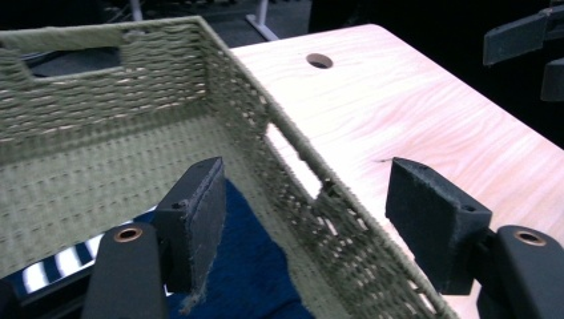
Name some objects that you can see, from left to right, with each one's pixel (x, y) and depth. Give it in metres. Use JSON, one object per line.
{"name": "blue white striped cloth", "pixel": [35, 277], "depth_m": 0.230}
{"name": "green wicker basket", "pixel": [83, 156], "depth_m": 0.308}
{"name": "dark blue cloth", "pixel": [248, 277], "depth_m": 0.244}

